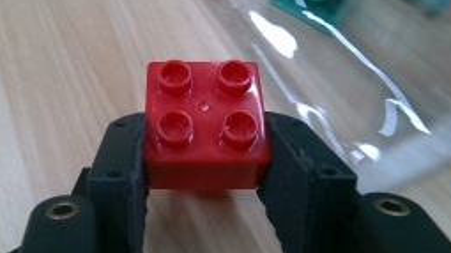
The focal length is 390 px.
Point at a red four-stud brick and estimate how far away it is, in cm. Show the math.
Location: (204, 121)
Opposite edges: (206, 62), (206, 190)
Span in pixels = 190 − 62 = 128 px
True span ≈ 3.1 cm
Depth = focal length × true span ÷ span in pixels = 390 × 3.1 ÷ 128 = 9.4 cm
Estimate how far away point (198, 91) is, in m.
0.093
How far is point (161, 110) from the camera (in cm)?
9.0
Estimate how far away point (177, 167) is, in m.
0.084
